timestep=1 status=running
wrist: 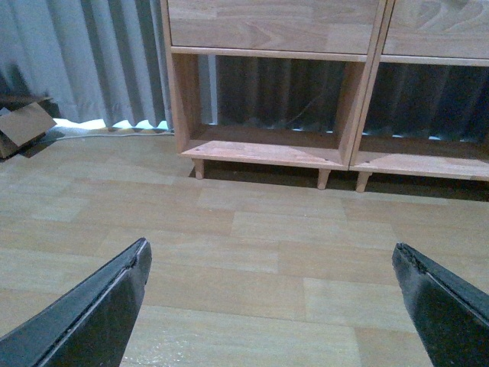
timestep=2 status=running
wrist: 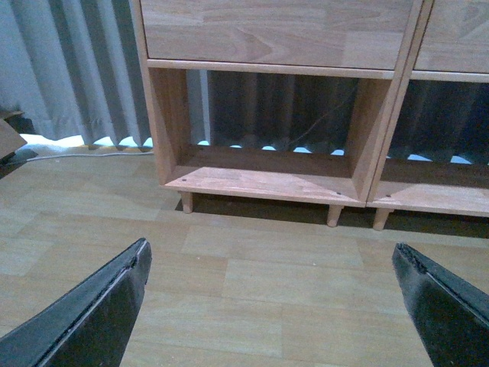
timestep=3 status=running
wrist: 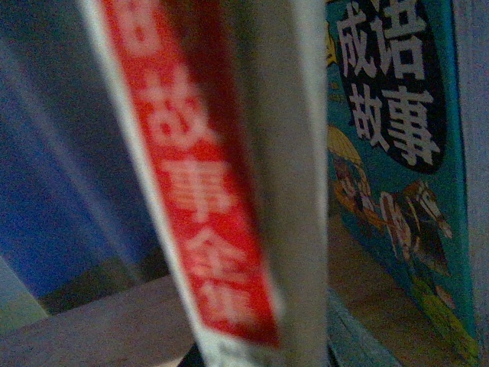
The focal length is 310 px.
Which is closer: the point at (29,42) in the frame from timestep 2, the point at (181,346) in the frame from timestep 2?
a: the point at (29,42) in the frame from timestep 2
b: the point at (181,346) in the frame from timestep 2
b
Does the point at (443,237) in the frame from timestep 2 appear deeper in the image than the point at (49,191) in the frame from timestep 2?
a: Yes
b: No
b
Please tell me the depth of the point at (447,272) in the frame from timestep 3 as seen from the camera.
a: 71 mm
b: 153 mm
b
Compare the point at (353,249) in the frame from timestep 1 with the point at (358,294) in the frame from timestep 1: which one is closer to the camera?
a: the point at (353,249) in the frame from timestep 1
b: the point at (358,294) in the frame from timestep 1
b
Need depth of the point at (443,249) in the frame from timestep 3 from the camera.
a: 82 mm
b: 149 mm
b
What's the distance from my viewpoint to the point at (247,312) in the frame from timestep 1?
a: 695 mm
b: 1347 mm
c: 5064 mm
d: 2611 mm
a
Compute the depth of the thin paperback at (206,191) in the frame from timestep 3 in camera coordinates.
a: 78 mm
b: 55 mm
b
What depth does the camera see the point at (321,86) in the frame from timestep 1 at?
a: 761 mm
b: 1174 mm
b
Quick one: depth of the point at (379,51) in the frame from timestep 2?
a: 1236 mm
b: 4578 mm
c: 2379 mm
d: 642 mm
d
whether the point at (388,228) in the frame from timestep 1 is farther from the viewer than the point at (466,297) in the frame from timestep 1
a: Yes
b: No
a
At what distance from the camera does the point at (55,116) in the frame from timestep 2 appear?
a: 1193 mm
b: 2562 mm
a
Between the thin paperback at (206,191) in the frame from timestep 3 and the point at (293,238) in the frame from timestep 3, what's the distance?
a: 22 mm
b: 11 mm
a
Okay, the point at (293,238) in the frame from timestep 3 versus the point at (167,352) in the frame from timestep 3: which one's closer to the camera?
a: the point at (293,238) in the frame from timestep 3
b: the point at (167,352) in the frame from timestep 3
a
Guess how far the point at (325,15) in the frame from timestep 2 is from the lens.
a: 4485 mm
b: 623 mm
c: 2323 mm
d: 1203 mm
b
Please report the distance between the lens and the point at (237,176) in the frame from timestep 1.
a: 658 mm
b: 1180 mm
b
